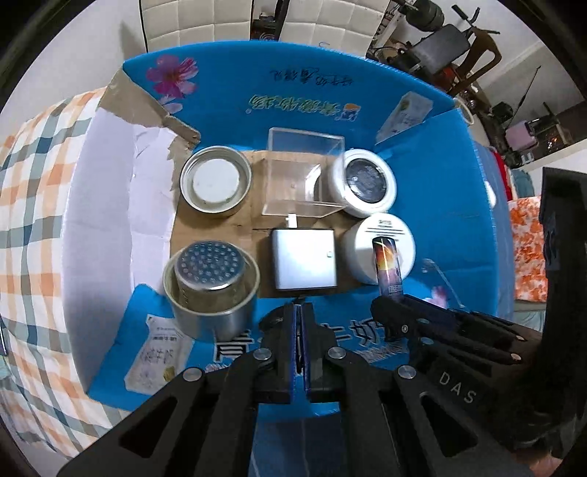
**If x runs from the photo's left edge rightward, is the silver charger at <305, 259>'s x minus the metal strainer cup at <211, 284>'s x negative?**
No

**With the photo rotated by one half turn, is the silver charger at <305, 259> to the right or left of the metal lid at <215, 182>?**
Left

